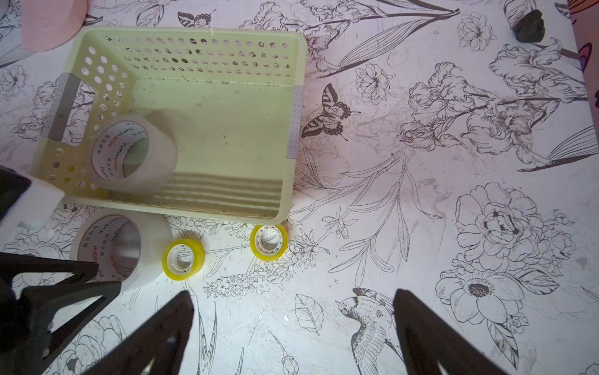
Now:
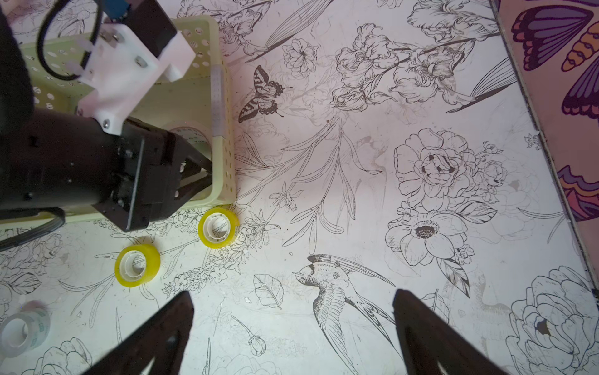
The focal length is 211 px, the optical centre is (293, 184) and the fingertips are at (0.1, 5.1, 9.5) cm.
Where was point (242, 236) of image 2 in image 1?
[290, 252]
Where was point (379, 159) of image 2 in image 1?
[441, 204]
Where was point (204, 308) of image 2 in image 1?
[242, 316]
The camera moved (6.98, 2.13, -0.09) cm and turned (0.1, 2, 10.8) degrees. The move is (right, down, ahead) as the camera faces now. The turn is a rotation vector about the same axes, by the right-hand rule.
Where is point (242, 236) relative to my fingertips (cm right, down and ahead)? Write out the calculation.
In image 1: (290, 252)
Lens distortion: small
Without the rotation = (290, 252) rotated by (-0.1, -2, -10.8) degrees = (296, 252)
Shift in x = 296 - 242 = 54 px
Pixels from centre = 296 - 293 = 3 px
Depth = (focal length * move right - pixels from centre * move ahead) / shift = (211 * 6.98 - 3 * (-0.09)) / 54 = (1472.78 - (-0.27)) / 54 = 1473.05 / 54 = 27.3 cm
Right of the camera ≈ -6.6 cm
Down from the camera ≈ 6.2 cm
Offset = (right, down, depth) - fingertips = (-6.6, 6.2, 27.3) - (0.1, 5.1, 9.5) = (-6.7, 1.1, 17.8) cm
Between the fingers? no
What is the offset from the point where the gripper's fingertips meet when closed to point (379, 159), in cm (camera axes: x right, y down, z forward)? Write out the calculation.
In image 1: (441, 204)
Lens distortion: small
Without the rotation = (441, 204) rotated by (-0.1, -2, -10.8) degrees = (431, 177)
Shift in x = 431 - 379 = 52 px
Pixels from centre = 431 - 293 = 138 px
Depth = (focal length * move right - pixels from centre * move ahead) / shift = (211 * 6.98 - 138 * (-0.09)) / 52 = (1472.78 - (-12.42)) / 52 = 1485.2 / 52 = 28.6 cm
Right of the camera ≈ 11.6 cm
Down from the camera ≈ -3.2 cm
Offset = (right, down, depth) - fingertips = (11.6, -3.2, 28.6) - (0.1, 5.1, 9.5) = (11.5, -8.3, 19.1) cm
Between the fingers? no
